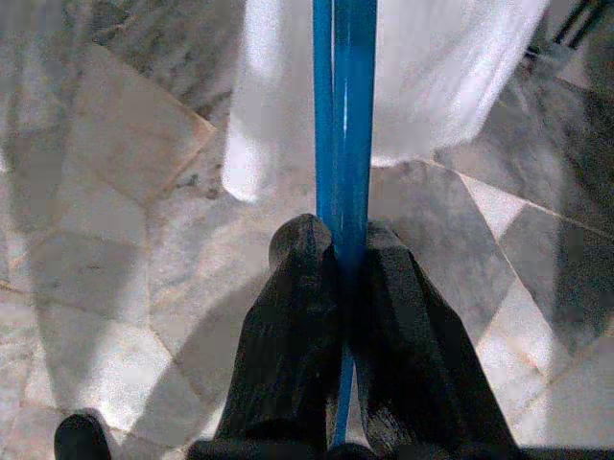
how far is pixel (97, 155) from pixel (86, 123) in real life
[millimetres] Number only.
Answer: 75
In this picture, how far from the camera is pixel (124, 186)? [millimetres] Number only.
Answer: 725
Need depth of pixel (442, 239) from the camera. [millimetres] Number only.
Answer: 728
